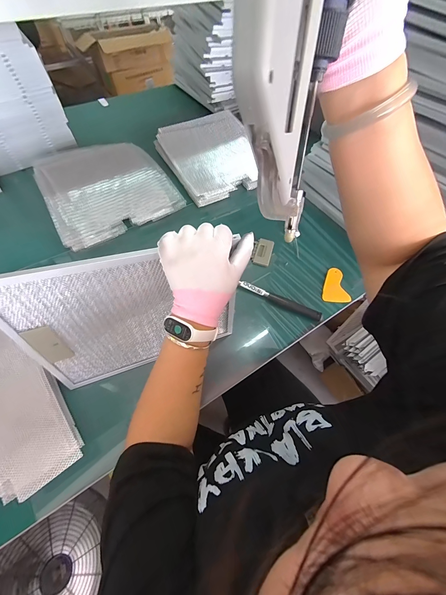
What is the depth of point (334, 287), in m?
0.640
